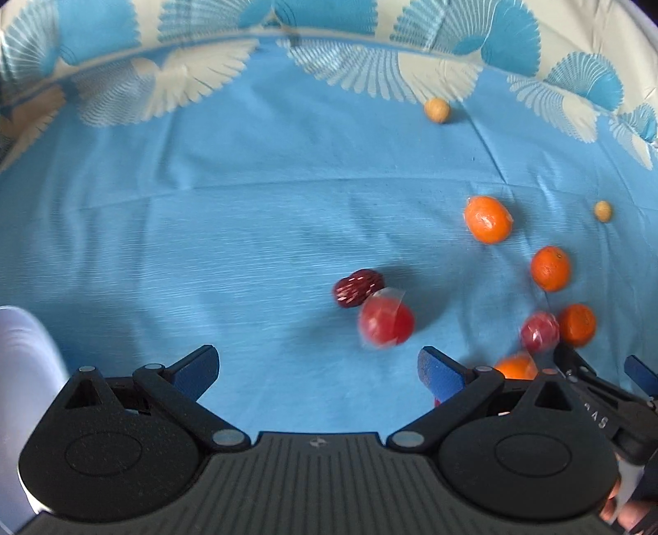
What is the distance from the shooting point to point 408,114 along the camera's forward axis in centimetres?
27.0

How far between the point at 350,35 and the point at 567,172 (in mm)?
323

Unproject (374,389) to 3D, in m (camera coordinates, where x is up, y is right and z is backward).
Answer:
(-0.069, 0.032, -0.172)

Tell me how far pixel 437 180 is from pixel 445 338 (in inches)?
5.28

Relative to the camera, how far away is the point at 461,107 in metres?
0.285

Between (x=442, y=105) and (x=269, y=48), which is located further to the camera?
(x=269, y=48)

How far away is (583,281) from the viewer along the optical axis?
21.0 centimetres

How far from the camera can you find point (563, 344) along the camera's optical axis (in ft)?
0.578

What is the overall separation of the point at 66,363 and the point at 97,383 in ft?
0.479

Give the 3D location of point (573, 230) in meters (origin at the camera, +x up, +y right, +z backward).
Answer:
(0.046, 0.260, -0.233)

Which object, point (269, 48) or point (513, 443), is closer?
point (513, 443)

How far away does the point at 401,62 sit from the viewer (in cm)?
30.4

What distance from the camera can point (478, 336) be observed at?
0.189 meters

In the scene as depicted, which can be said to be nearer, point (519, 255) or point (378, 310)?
point (378, 310)

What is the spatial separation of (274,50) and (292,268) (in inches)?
11.31

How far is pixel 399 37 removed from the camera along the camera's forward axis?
309 millimetres

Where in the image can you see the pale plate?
(25, 371)

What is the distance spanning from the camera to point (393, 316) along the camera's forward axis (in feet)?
0.540
